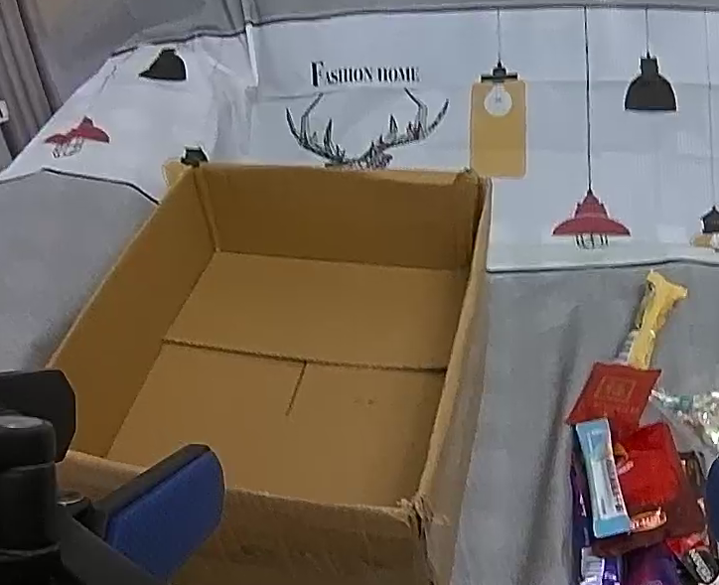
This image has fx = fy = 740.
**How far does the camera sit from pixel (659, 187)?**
73.1 centimetres

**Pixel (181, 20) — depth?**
86.3 centimetres

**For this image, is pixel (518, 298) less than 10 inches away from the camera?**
no

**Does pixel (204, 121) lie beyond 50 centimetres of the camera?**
yes

